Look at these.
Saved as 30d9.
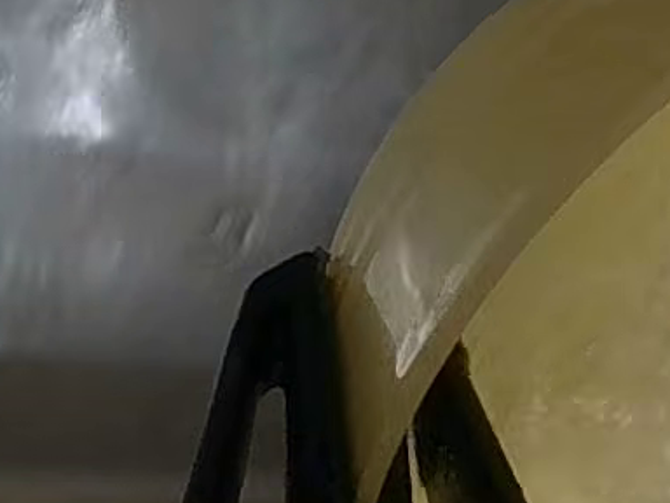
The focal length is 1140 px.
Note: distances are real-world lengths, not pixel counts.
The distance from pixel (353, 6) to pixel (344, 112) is 3.2 cm.
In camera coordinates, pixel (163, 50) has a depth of 31.8 cm.
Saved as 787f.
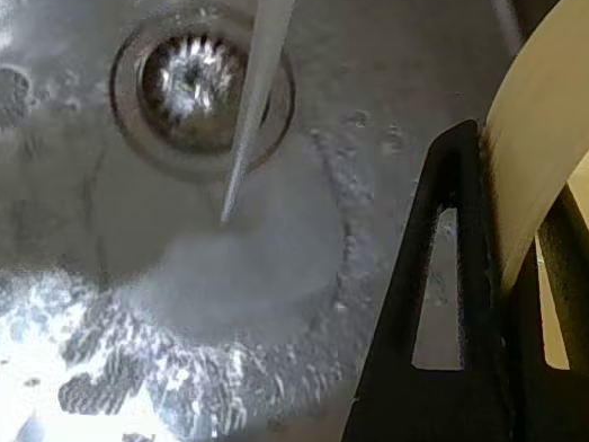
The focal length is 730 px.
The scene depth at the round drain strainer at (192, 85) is 49.5 cm.
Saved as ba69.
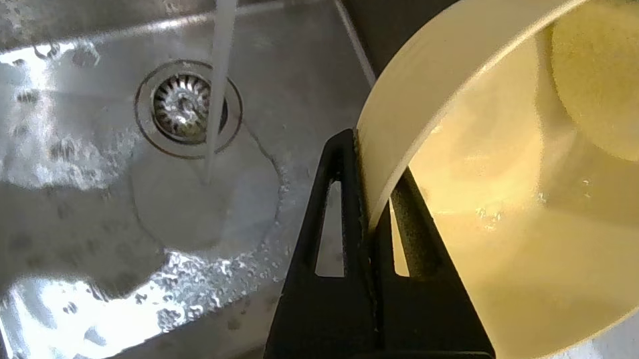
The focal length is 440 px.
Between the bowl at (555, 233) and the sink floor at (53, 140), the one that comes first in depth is the bowl.
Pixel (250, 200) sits 48.9 cm from the camera.
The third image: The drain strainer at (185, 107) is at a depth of 49.0 cm.
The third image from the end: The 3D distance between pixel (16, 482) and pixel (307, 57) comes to 15.5 cm.
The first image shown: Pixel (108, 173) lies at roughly 32.6 cm from the camera.
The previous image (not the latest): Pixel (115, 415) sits 46.4 cm from the camera.
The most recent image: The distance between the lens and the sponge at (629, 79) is 13.6 cm.
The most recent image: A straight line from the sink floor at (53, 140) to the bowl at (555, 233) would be 45.7 cm long.
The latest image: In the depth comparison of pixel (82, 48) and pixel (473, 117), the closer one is pixel (473, 117).
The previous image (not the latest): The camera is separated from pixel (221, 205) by 48.9 cm.
